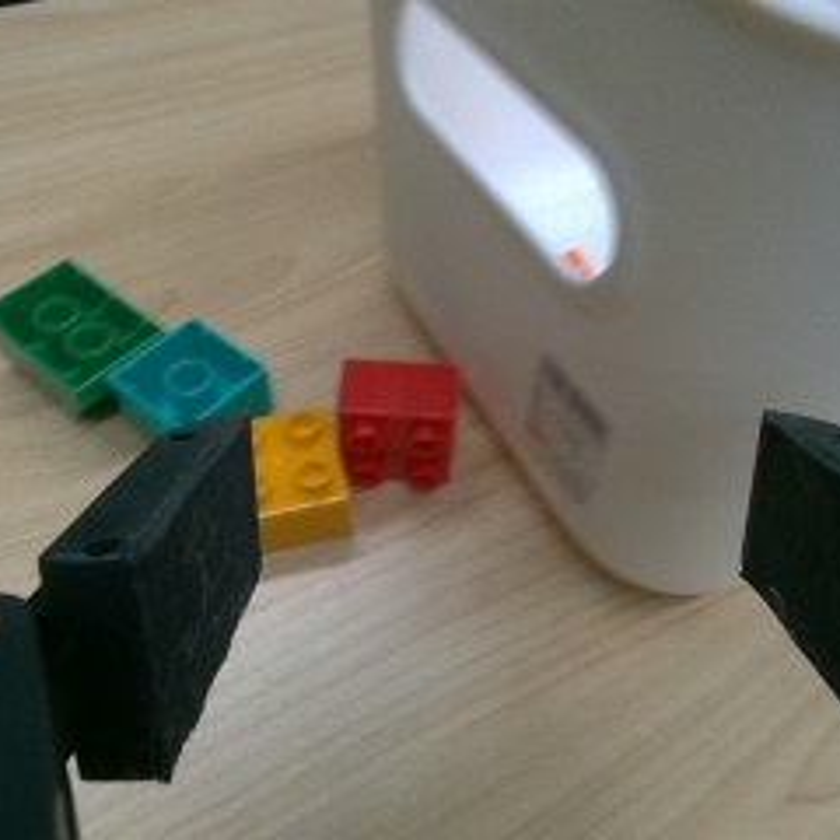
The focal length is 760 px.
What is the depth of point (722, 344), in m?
0.124
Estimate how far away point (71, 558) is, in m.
0.067
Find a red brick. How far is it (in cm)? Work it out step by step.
Pixel: (397, 421)
Edge pixels: (337, 423), (453, 423)
Apparent size = 453 - 337 = 116 px
Actual size: about 3.0 cm
Distance from the camera = focal length * actual size / apparent size = 760 * 3.0 / 116 = 19.7 cm
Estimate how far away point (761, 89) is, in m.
0.092
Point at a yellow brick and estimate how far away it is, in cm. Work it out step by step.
Pixel: (302, 477)
Edge pixels: (296, 412), (308, 545)
Apparent size = sqrt((308 - 296)^2 + (545 - 412)^2) = 134 px
Actual size: about 3.6 cm
Distance from the camera = focal length * actual size / apparent size = 760 * 3.6 / 134 = 20.4 cm
